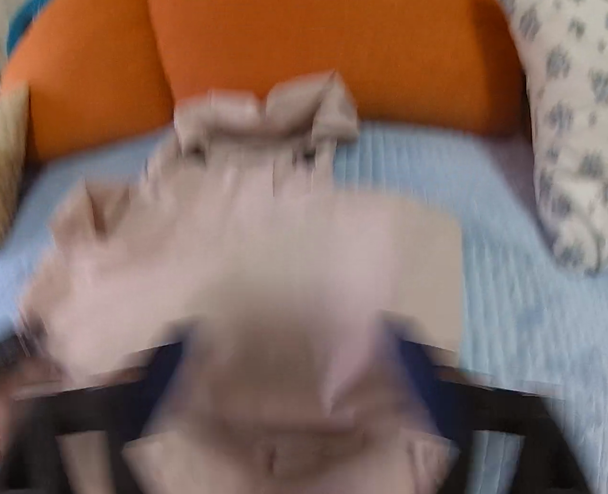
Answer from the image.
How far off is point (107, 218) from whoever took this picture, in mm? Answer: 301 mm
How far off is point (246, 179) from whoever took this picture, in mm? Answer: 339 mm
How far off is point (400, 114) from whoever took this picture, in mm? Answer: 411 mm
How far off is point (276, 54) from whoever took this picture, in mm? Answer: 366 mm
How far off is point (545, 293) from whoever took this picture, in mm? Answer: 213 mm
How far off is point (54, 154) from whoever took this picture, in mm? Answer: 513 mm
